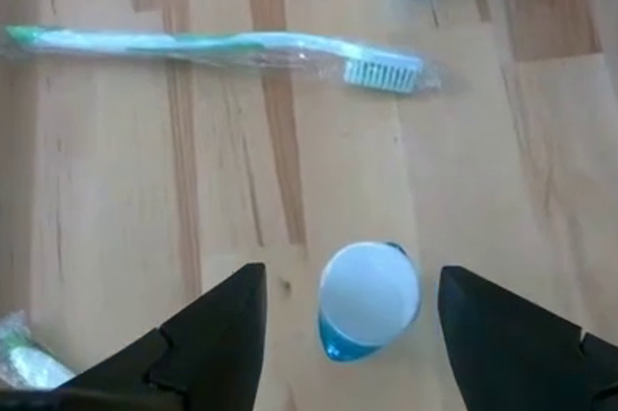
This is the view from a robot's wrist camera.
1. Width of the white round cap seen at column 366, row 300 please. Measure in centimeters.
2.1cm
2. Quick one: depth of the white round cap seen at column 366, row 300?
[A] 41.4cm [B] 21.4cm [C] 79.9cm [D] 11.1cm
D
